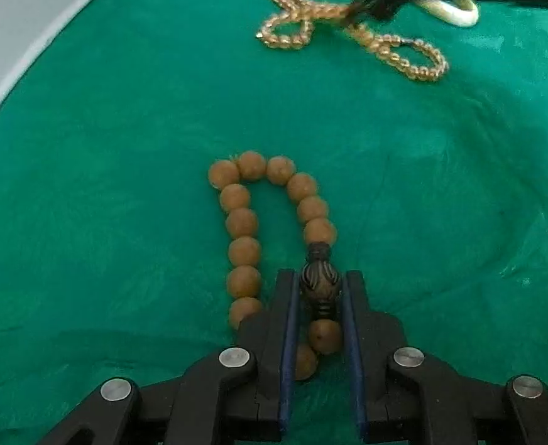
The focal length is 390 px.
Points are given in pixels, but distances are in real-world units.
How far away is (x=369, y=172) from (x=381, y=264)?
0.045 meters

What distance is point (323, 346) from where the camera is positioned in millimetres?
116

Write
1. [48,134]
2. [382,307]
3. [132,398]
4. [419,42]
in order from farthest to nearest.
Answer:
[419,42] > [48,134] > [382,307] > [132,398]

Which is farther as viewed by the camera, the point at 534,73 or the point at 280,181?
the point at 534,73

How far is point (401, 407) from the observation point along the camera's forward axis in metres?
0.068

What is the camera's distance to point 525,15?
29.5 centimetres

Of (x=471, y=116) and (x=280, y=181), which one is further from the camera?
(x=471, y=116)

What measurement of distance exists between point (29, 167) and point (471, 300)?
0.189 meters

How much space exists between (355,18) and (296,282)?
140 mm

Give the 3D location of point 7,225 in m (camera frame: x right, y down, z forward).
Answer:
(-0.106, 0.004, 0.128)

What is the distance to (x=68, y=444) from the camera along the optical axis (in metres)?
0.055

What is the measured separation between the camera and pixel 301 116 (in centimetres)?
17.8

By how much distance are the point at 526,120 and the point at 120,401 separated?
0.256 meters

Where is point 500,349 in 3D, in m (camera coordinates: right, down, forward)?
(0.084, 0.051, 0.124)

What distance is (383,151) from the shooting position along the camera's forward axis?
0.566 feet

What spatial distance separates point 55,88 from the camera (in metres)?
0.167

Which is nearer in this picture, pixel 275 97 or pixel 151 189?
pixel 151 189

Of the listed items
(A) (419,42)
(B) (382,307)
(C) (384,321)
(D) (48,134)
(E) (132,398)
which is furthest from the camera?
(A) (419,42)

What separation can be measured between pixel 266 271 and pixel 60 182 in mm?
91

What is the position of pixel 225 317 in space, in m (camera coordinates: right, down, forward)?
(-0.016, 0.031, 0.124)

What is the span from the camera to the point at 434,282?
0.453ft

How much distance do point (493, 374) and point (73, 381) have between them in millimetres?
144

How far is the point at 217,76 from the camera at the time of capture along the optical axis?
18.5 centimetres
